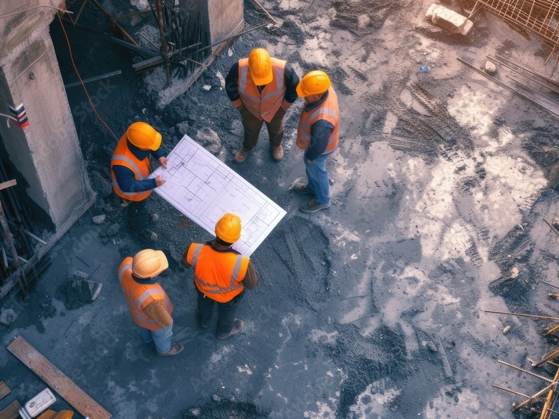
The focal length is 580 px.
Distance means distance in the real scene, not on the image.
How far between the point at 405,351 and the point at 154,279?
366cm

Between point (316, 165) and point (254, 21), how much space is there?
394cm

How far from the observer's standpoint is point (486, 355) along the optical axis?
26.2ft

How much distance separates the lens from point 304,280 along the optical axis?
27.2 ft

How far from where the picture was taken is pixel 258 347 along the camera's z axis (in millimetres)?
7828

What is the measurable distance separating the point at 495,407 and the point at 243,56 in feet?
22.5

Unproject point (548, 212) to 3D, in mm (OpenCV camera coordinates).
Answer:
(4163, 40, 9066)

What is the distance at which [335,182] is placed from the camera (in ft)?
30.0

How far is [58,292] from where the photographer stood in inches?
315

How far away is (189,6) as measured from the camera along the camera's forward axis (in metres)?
9.26

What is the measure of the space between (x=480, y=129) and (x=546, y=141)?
109cm

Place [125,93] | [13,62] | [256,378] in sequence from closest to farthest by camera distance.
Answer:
1. [13,62]
2. [256,378]
3. [125,93]

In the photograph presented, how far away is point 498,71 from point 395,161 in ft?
9.22

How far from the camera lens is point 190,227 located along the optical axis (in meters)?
8.57

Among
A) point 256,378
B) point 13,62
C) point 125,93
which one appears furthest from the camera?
point 125,93

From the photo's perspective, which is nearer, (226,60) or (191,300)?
(191,300)

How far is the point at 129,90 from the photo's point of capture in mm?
9132

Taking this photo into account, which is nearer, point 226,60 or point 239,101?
point 239,101

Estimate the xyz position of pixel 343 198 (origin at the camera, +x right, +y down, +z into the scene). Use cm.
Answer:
(100, -17, 903)

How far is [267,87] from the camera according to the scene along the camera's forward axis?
7.68 metres

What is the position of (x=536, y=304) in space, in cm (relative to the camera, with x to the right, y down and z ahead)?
(366, 135, 834)

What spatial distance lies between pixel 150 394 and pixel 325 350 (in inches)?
93.3

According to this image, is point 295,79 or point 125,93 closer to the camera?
point 295,79
